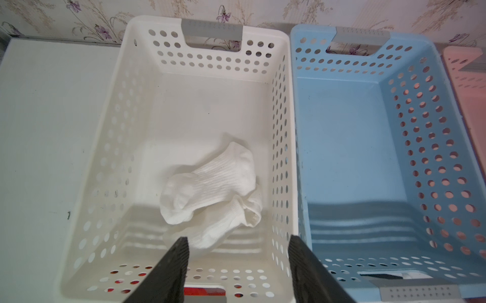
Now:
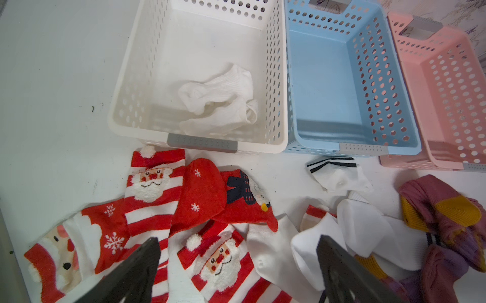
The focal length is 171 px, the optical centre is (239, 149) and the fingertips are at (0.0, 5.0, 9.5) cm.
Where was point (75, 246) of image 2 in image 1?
out of view
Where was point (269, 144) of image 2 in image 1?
[271, 298]
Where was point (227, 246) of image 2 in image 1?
out of view
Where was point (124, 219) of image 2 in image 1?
out of view
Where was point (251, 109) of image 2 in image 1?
[251, 210]
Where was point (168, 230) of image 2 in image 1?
out of view
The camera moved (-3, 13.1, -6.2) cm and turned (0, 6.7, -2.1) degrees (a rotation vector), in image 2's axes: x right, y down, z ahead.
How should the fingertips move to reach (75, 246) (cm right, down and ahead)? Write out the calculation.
In image 1: out of view, so can't triangulate
Depth ~ 20.2 cm
Right of the camera ~ -19.5 cm
Down from the camera ~ 10.8 cm
Offset = (right, down, depth) - fingertips = (-19.5, 10.8, 20.2) - (0.0, 5.0, 9.5) = (-19.5, 5.8, 10.7) cm
Between the fingers? no
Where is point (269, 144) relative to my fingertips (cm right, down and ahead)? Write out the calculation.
In image 1: (271, 298)
Lens distortion: small
With the camera's turn undone = (271, 298) rotated by (0, -6.7, 2.1) degrees = (245, 297)
Parallax in y = 297 - 144 = 153 px
Pixels from centre = 297 - 149 = 148 px
Depth = (focal length * move down - pixels from centre * move ahead) / parallax = (171 * 13.1 - 148 * (-6.2)) / 153 = (2240.1 - (-917.6)) / 153 = 3157.7 / 153 = 20.6 cm
Right of the camera = (x - centre x) * depth / focal length = (269 - 239) * 20.6 / 171 = 3.6 cm
Down from the camera = (y - centre y) * depth / focal length = (144 - 149) * 20.6 / 171 = -0.6 cm
Offset = (right, down, depth) - fingertips = (3.6, -0.6, 20.6) - (0.0, 5.0, 9.5) = (3.6, -5.6, 11.1) cm
Between the fingers? no
